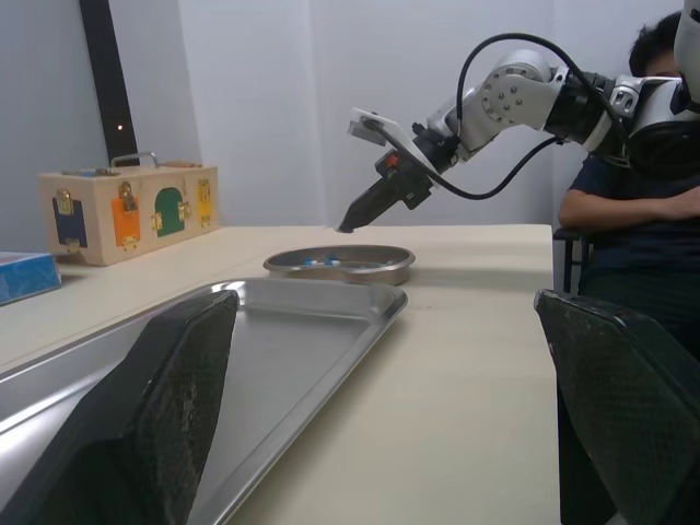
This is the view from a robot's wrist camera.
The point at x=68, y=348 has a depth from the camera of 11.6 inches.
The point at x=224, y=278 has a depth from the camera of 20.2 inches.
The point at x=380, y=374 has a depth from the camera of 10.6 inches.
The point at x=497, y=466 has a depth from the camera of 7.3 inches.
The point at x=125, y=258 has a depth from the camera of 26.4 inches.
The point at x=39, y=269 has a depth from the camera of 20.8 inches.
